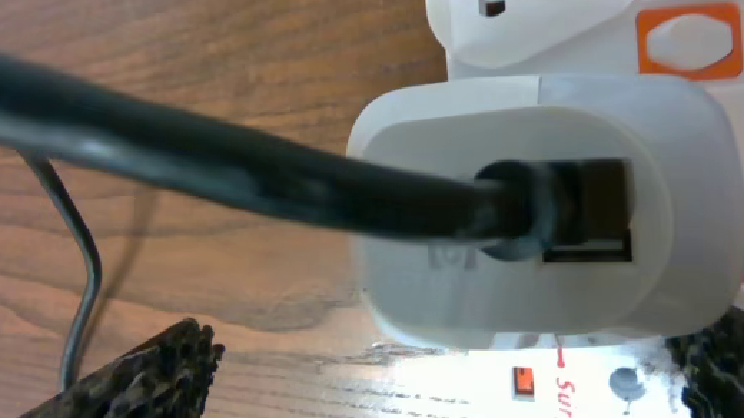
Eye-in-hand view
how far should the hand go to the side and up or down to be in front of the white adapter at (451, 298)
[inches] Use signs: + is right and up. (+0.2, +0.7)
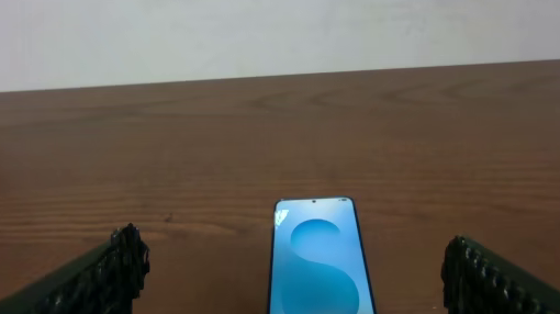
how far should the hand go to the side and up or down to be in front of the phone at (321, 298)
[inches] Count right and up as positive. (+0.8, -5.7)
